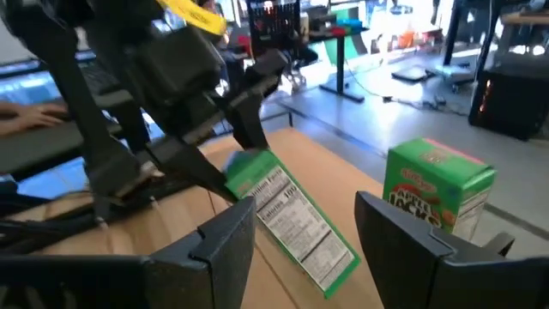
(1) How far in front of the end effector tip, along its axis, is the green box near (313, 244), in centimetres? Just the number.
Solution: 8
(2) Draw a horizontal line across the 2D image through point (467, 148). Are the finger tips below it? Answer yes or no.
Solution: Yes
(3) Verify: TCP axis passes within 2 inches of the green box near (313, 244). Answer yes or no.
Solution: No
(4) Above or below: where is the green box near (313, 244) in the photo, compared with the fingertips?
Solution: Below
